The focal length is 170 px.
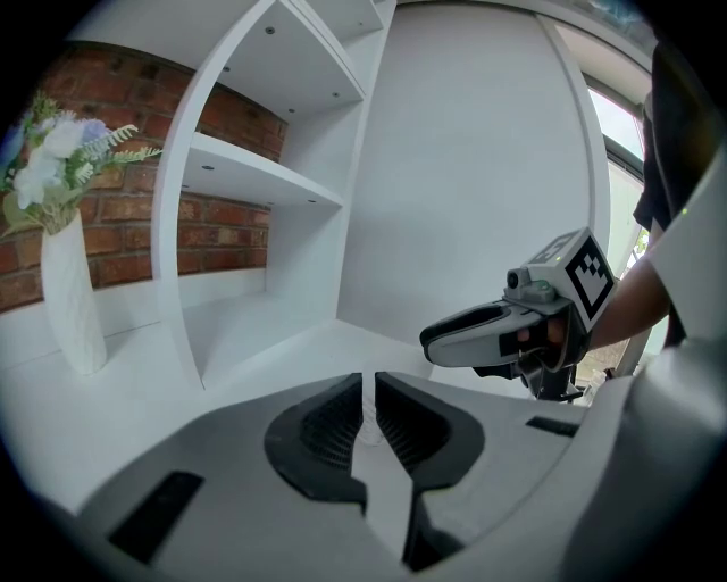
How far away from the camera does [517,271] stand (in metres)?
0.145

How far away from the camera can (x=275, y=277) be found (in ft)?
1.371

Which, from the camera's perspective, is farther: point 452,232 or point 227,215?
point 452,232

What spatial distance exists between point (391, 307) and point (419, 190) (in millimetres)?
446

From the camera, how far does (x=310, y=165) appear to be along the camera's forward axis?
321 mm

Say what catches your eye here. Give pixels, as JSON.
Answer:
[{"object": "lid", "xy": [366, 420]}]

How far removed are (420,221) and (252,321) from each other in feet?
1.883

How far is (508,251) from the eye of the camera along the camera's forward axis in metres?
0.458

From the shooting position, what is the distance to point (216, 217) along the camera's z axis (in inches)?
13.06

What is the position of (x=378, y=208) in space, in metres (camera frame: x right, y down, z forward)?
(0.053, -0.308, 0.613)

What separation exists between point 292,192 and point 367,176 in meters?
0.487

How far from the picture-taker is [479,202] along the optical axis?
0.468m

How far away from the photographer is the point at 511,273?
0.152 m

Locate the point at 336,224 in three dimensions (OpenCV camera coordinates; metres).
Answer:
(-0.055, -0.127, 0.319)

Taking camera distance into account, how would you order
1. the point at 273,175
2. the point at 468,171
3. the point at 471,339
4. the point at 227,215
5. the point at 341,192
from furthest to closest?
the point at 468,171
the point at 227,215
the point at 341,192
the point at 273,175
the point at 471,339

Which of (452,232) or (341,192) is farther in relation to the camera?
(452,232)

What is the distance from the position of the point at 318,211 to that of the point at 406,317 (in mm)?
482

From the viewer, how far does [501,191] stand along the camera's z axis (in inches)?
16.94
